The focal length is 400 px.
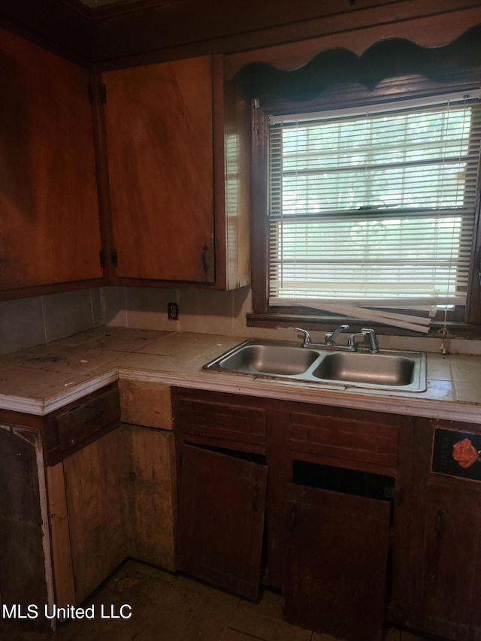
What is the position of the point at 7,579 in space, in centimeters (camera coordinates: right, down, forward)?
(-88, 99, 153)

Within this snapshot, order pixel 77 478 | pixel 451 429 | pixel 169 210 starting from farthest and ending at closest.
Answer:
pixel 169 210 → pixel 77 478 → pixel 451 429

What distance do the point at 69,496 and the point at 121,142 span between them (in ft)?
4.95

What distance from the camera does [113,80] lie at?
5.97ft

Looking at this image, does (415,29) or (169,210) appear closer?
(415,29)

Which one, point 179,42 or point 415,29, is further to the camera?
point 179,42

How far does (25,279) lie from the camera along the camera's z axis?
5.36 ft

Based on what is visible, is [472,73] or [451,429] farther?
[472,73]

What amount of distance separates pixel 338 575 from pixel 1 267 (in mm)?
1676

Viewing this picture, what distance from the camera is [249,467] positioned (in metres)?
1.54

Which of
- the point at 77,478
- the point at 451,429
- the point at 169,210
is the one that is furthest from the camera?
the point at 169,210

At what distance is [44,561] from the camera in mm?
1438

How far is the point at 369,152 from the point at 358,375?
3.30ft

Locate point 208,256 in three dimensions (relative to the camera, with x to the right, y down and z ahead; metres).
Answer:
(-0.14, -0.28, 1.80)

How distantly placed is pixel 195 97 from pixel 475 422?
1.61m

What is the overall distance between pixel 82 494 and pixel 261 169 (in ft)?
5.38

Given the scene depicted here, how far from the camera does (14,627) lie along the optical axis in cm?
154

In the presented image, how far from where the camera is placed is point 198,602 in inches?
64.1

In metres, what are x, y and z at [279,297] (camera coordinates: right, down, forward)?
(0.20, -0.12, 2.09)

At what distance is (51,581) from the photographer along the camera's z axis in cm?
145

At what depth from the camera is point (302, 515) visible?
1464mm

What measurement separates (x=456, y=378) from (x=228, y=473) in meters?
0.93

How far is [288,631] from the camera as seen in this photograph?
1.50 m
